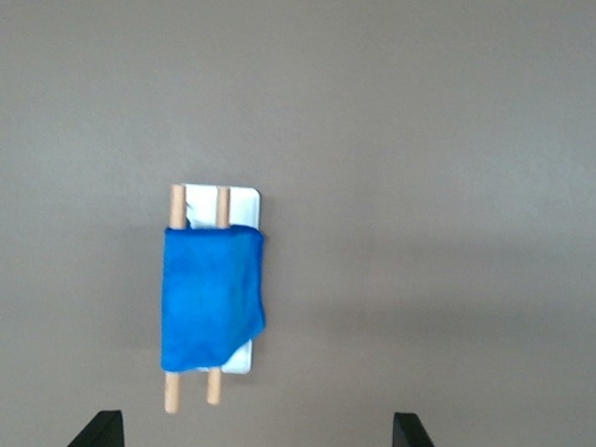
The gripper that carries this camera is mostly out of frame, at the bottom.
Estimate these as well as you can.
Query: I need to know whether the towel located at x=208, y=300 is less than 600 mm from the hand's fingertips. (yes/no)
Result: yes
